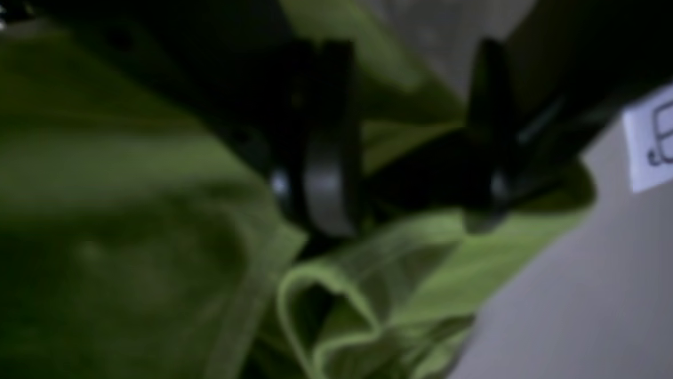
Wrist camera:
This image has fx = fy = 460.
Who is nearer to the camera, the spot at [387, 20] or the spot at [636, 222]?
the spot at [387, 20]

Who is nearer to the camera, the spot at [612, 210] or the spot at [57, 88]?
the spot at [57, 88]

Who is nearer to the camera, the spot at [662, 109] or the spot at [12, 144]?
the spot at [12, 144]

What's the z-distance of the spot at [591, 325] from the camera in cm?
roughly 25.6 centimeters

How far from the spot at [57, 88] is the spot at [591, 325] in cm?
roughly 27.3 centimeters

